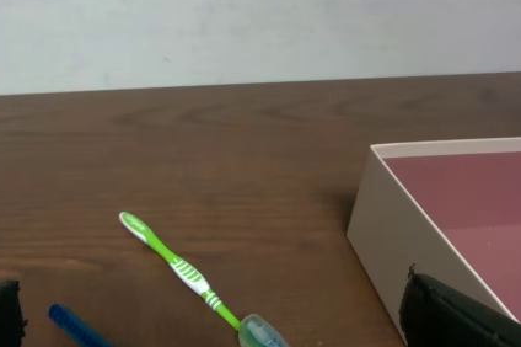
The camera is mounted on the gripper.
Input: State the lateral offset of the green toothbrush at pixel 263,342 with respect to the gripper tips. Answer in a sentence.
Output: For the fingers to line up with the green toothbrush at pixel 263,342, the hand should shift 3.6 cm to the right.
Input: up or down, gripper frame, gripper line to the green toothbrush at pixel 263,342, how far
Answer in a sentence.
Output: In the gripper frame, the vertical correction needed to align with the green toothbrush at pixel 263,342 is 13.1 cm down.
